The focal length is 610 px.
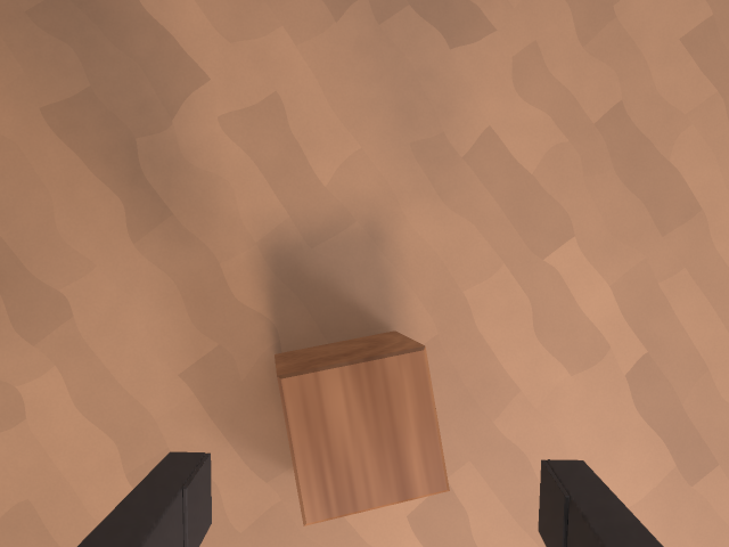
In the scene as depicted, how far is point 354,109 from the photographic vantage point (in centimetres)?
21.0

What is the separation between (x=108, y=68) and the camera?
0.645 ft

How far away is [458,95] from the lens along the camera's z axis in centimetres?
21.6

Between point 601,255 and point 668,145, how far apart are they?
0.163 ft

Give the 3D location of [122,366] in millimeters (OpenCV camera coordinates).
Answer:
(-79, 30, 199)

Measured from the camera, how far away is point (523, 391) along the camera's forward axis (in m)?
0.221

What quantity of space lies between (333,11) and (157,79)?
0.208 ft

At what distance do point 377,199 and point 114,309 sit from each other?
0.312 feet

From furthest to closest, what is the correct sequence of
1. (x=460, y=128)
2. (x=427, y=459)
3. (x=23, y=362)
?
(x=460, y=128)
(x=23, y=362)
(x=427, y=459)

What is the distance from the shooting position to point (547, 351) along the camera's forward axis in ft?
0.731

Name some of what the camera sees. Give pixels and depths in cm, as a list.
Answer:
- cube [361,425]: 16.9 cm

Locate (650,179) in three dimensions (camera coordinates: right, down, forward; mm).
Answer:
(108, -35, 229)

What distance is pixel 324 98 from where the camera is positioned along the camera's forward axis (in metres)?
0.208

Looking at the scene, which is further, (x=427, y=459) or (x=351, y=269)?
(x=351, y=269)

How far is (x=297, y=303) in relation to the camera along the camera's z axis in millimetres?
208

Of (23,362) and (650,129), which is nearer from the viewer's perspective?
(23,362)

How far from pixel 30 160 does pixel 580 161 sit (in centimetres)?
18.9

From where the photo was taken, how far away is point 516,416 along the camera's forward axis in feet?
0.725
